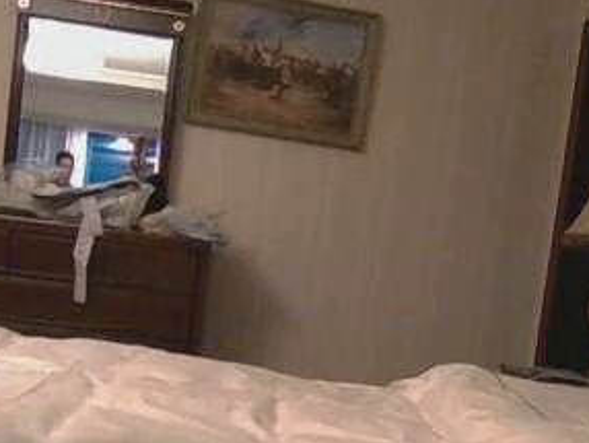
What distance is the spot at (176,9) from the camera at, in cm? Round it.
373 cm
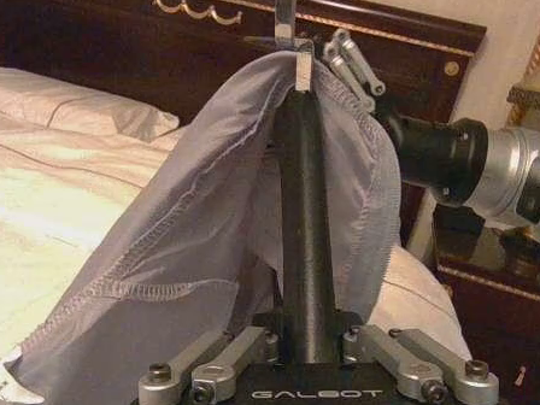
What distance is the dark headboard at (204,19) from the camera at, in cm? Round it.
174 cm
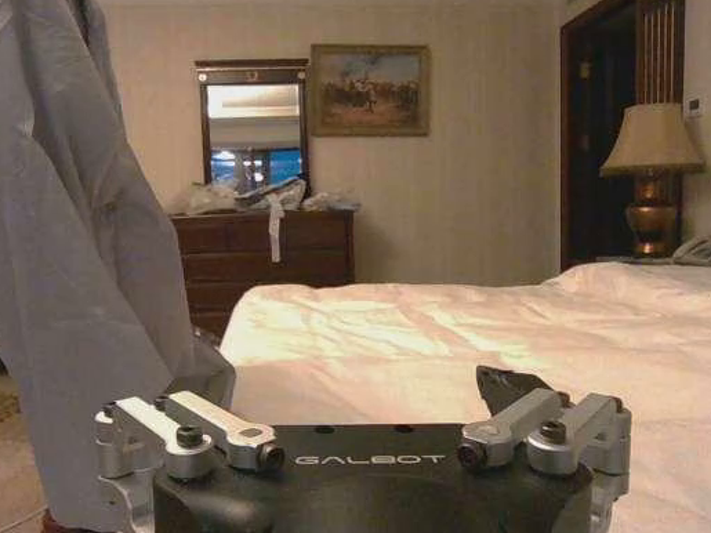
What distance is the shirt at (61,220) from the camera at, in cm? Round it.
40 cm
